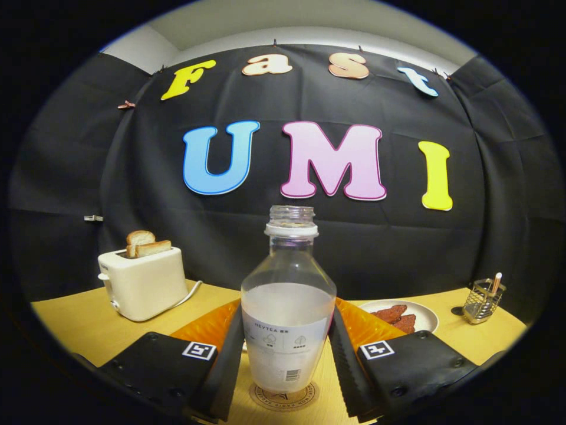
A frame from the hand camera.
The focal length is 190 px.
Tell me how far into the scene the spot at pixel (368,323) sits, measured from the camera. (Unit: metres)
around 0.089 metres
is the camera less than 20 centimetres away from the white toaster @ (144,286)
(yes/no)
no
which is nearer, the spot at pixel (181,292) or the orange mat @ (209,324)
the orange mat @ (209,324)
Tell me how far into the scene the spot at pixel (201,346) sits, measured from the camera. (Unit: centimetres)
around 6.3 centimetres
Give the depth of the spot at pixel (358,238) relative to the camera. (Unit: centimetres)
around 55.3 centimetres
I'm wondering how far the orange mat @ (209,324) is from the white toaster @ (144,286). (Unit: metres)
around 0.332 metres
